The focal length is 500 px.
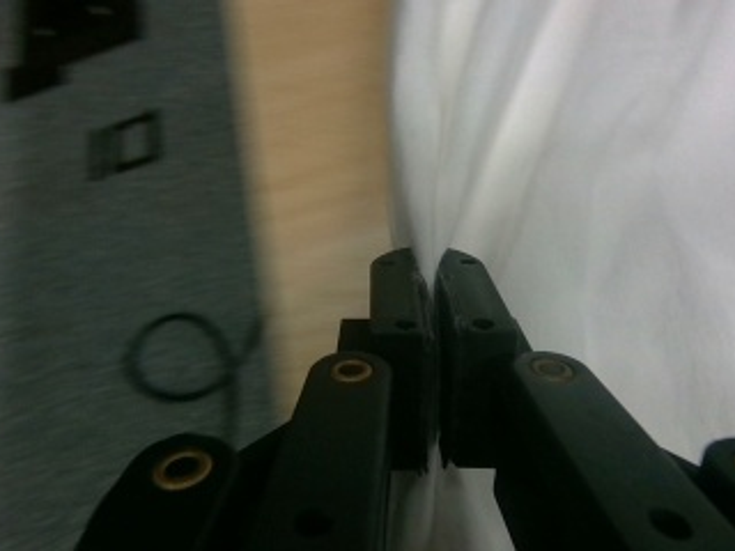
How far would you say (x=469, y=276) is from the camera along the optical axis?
0.315ft

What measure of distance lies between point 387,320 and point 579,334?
9.8 centimetres

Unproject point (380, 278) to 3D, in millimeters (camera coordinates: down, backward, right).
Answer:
(1, -97, 2)

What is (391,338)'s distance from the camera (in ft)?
0.259

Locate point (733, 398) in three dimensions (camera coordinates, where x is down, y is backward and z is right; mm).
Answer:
(35, -138, 104)

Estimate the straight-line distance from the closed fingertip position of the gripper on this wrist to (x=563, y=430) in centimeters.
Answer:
5.5

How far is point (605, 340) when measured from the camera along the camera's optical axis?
0.504 ft

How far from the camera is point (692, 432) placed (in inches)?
5.44

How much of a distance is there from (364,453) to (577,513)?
0.024 m

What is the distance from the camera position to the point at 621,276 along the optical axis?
15.8 cm

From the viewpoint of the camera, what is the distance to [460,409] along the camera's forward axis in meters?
0.081

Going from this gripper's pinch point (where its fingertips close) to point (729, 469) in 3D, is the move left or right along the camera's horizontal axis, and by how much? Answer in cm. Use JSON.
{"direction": "right", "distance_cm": 2.9}

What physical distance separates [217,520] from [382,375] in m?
0.030

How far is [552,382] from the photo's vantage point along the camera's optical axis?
6.9 centimetres

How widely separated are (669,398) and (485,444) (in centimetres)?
9.2

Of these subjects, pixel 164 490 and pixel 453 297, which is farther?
pixel 453 297

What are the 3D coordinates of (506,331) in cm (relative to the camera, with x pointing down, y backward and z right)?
(0.9, -7.8, 2.2)

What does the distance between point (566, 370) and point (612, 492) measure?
25 mm

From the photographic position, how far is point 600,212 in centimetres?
16.2

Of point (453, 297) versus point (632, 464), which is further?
point (453, 297)

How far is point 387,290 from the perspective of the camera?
0.304ft

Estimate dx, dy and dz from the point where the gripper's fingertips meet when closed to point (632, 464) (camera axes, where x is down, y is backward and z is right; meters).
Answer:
(0.014, 0.058, 0.017)

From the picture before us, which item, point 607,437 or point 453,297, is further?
point 453,297
